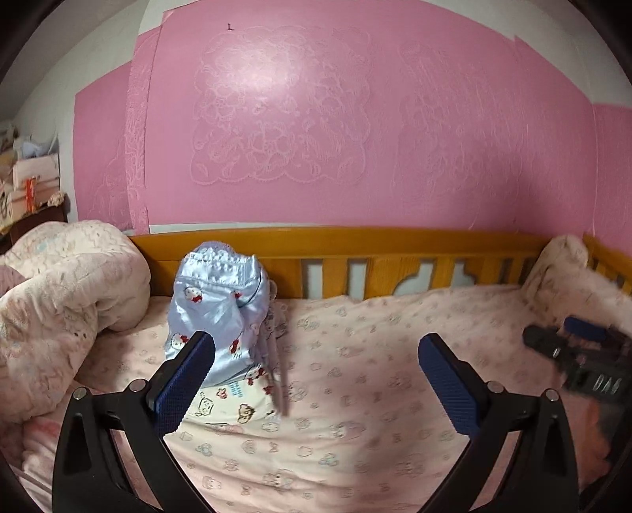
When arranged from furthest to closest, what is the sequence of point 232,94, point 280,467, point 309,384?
point 232,94
point 309,384
point 280,467

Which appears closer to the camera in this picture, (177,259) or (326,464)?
(326,464)

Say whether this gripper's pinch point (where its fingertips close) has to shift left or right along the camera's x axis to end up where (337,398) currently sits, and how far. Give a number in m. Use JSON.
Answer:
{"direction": "right", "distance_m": 0.032}

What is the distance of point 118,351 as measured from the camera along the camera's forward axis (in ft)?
1.071

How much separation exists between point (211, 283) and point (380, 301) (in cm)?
32.5

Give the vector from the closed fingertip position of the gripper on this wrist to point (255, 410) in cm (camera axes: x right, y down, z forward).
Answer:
(-7.0, 14.3, 11.3)

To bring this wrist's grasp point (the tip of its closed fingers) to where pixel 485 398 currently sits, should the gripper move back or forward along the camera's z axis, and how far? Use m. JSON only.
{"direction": "back", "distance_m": 0.077}

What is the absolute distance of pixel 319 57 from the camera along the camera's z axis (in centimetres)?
35.8

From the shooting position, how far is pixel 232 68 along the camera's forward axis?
36.3 centimetres

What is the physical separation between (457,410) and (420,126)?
50.6 cm

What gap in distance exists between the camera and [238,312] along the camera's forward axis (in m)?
0.272

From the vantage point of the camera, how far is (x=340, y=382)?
0.327m

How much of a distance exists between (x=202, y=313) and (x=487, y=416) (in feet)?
1.055

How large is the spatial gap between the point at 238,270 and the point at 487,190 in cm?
55.8

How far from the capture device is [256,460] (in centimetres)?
21.6

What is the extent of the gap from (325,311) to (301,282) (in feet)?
0.264

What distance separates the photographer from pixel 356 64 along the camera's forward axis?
362 mm

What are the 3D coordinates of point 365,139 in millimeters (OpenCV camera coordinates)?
(100, -239, 426)

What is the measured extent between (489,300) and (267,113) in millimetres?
630

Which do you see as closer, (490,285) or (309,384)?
(309,384)

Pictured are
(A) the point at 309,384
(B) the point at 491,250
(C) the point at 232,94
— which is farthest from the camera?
(B) the point at 491,250

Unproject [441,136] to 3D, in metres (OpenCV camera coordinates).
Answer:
(0.268, -0.265, 0.412)

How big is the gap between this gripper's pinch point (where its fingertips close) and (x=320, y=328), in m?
0.308

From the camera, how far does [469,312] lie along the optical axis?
42.7cm

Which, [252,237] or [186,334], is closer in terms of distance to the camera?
[186,334]

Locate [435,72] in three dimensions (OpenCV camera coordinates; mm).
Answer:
(261, -410, 353)

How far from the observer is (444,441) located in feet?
0.731
